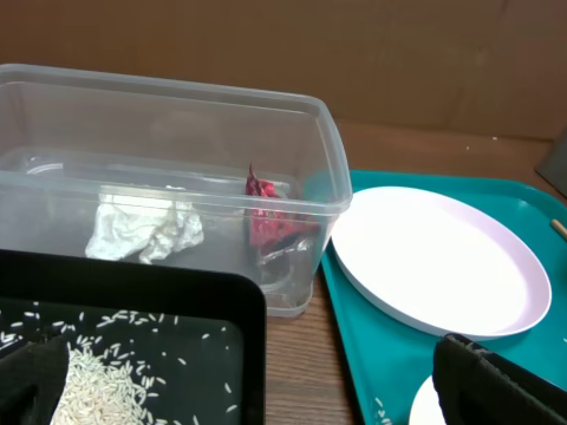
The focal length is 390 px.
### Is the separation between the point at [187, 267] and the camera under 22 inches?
Yes

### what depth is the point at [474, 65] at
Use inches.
22.7

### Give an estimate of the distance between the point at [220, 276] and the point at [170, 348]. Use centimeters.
5.9

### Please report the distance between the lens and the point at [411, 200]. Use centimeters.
42.1

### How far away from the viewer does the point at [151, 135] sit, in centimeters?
38.8

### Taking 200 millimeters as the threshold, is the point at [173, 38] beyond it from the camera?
Yes

